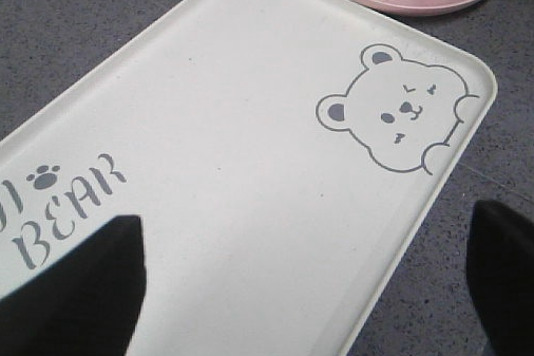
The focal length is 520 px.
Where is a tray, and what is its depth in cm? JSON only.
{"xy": [255, 125], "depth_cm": 38.8}
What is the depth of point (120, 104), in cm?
39.6
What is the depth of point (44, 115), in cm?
38.0
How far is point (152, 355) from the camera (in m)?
0.289
